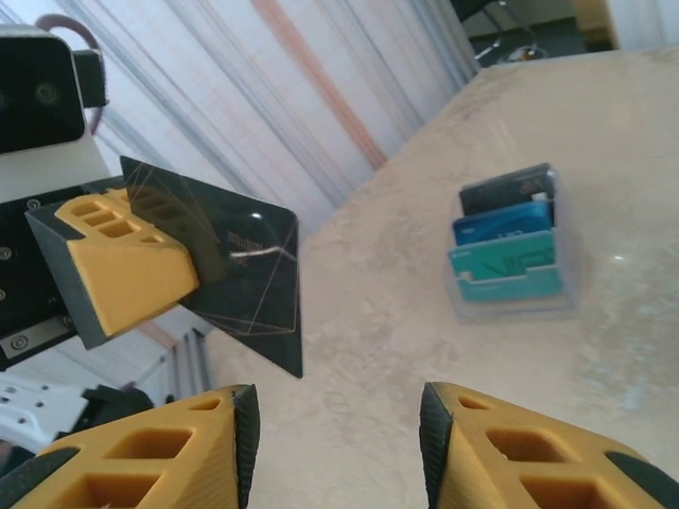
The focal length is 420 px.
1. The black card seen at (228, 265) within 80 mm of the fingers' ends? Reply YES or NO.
YES
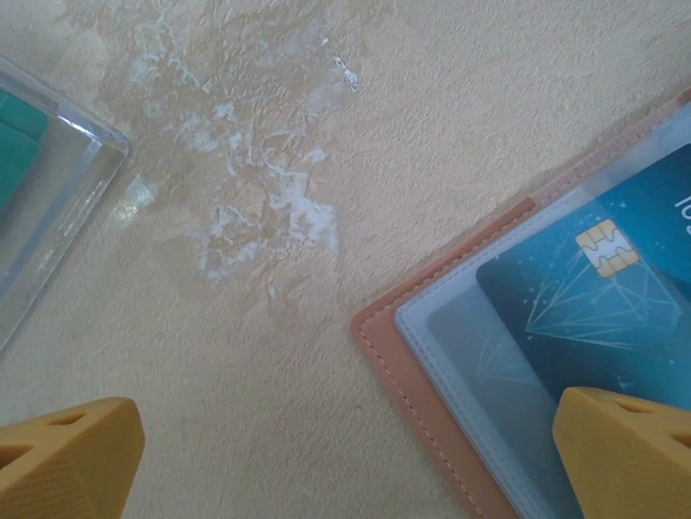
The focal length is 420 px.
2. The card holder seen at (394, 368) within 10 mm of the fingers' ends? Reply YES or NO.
NO
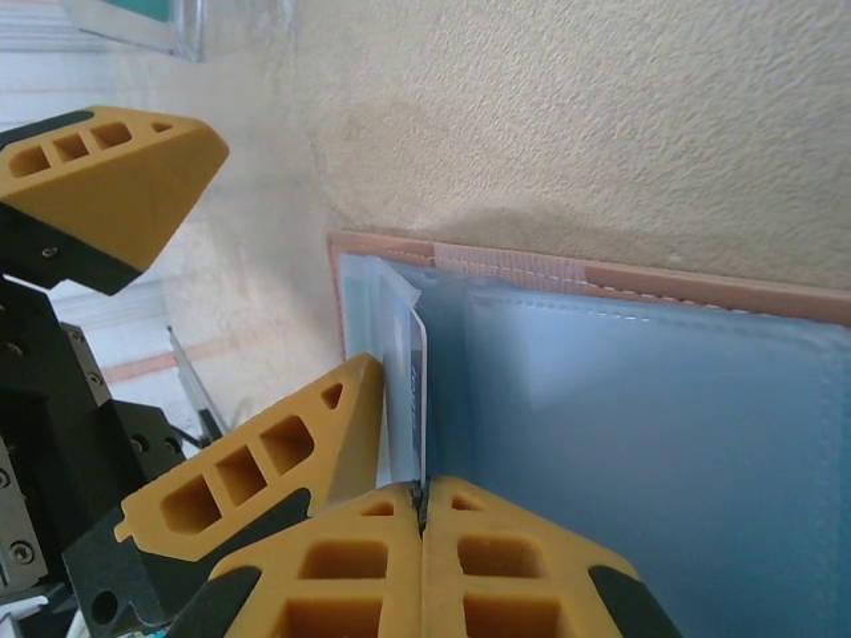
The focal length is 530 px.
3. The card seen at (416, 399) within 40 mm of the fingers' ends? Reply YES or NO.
YES
